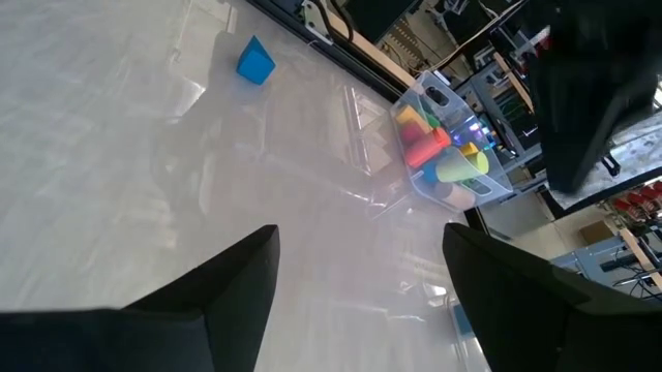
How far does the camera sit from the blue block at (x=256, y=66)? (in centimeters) 33.5 centimeters.
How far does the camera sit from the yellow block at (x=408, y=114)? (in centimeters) 51.5 centimeters.
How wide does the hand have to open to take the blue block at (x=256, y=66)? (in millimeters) 34 millimeters.
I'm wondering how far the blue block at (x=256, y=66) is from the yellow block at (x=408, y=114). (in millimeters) 265 millimeters.
